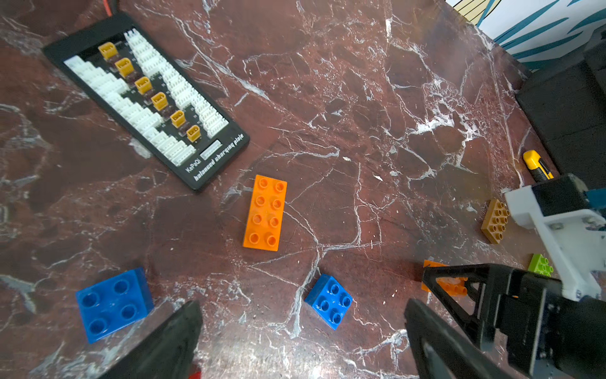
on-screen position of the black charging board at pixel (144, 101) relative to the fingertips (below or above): above
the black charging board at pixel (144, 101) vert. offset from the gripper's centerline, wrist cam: up by 3 in
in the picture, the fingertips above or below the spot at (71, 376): above
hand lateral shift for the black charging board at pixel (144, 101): left by 5 in
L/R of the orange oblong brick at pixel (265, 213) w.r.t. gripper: left
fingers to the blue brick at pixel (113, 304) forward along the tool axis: 1 in
